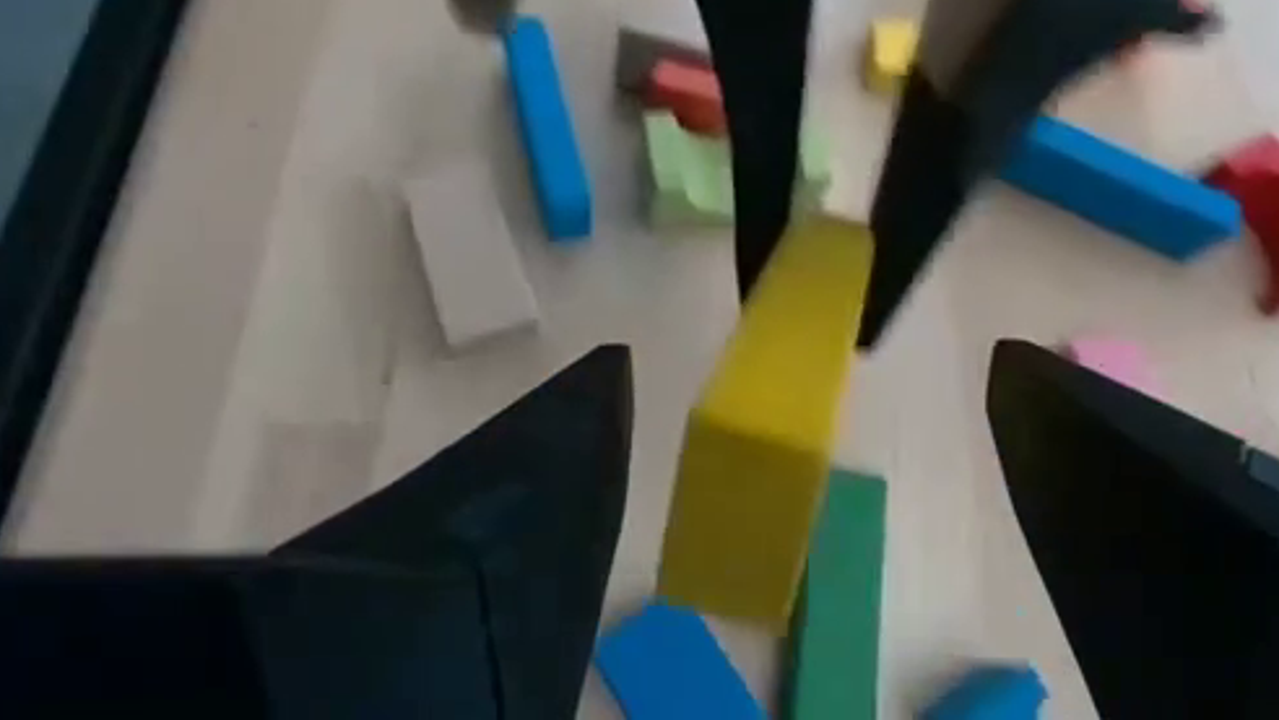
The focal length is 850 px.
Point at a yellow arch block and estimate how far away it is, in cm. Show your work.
Location: (752, 482)
Edge pixels: (701, 400), (836, 431)
Apparent span = sqrt((836 - 701)^2 + (431 - 400)^2) = 139 px
Physical span: about 1.5 cm
Distance from the camera = focal length * physical span / apparent span = 850 * 1.5 / 139 = 9.2 cm
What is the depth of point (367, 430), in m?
0.255
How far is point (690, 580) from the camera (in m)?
0.098
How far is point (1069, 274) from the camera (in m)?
0.317
